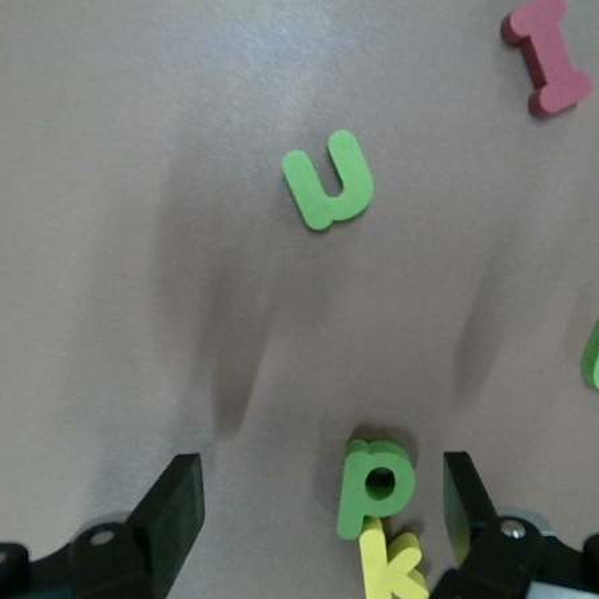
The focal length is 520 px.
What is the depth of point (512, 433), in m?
0.181
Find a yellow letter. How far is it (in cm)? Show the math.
Pixel: (389, 567)
Edges: (361, 562), (422, 555)
Apparent size = √((422 − 361)² + (562 − 555)²) = 61 px
Physical size ≈ 2.1 cm
Distance = focal length × physical size ÷ apparent size = 520 × 2.1 ÷ 61 = 17.9 cm
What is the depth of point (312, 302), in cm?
16.4
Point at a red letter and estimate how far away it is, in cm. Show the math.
Pixel: (547, 55)
Edges: (527, 3), (567, 108)
Apparent size = √((567 − 527)² + (108 − 3)²) = 112 px
Physical size ≈ 3.2 cm
Distance = focal length × physical size ÷ apparent size = 520 × 3.2 ÷ 112 = 14.9 cm
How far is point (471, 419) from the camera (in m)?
0.178
